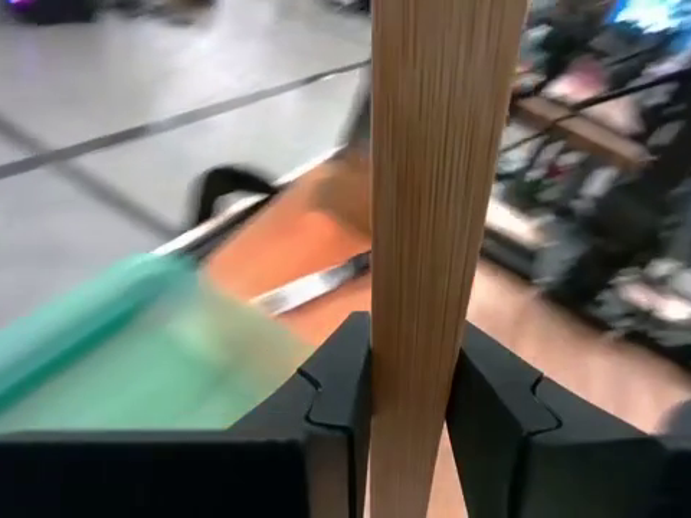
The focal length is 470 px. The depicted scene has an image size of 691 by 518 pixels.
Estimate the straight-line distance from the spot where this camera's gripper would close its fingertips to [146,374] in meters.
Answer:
0.290

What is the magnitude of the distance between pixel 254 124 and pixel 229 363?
2446 mm

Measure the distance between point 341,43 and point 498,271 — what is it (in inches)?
170.06

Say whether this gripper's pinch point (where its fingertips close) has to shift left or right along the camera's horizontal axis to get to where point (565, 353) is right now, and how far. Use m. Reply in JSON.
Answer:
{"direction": "right", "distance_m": 0.235}

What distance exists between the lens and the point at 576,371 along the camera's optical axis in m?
0.500

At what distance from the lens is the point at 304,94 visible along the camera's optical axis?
3228mm

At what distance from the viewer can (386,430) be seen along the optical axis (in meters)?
0.092

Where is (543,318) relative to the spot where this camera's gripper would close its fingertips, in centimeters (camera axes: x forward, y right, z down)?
(44.9, 22.7, 5.3)

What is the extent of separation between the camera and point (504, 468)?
0.226 feet

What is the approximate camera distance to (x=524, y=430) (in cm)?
6.1

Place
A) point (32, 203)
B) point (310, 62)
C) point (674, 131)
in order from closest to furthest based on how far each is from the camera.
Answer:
point (674, 131) < point (32, 203) < point (310, 62)

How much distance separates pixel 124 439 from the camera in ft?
0.118

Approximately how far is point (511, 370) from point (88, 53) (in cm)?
318.3

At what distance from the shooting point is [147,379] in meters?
0.341

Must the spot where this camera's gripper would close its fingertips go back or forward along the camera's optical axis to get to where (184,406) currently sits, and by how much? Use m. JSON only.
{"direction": "forward", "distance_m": 0.226}

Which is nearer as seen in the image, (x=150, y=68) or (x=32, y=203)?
(x=32, y=203)

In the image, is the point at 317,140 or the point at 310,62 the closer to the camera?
the point at 317,140

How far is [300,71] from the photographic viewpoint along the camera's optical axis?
11.611 feet

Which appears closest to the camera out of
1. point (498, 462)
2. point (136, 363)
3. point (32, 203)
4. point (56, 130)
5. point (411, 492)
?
point (498, 462)

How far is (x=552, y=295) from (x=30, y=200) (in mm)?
1728

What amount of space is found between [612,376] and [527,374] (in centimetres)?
52.9

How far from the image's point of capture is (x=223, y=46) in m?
3.438

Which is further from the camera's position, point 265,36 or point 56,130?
point 265,36

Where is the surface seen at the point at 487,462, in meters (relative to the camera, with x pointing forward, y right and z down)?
(0.077, 0.024, 0.034)

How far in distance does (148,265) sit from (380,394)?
0.297m

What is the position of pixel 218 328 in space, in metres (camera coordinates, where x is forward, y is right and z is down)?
(0.360, -0.097, 0.054)

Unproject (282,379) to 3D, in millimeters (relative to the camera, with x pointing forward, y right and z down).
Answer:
(359, -48, 92)
